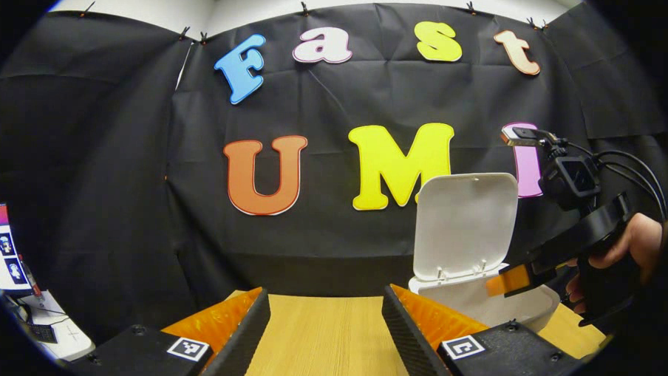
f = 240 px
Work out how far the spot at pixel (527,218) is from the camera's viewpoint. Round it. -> 63 centimetres.
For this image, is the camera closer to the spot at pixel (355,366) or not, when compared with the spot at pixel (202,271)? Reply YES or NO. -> YES.
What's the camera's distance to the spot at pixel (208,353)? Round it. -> 5 centimetres.
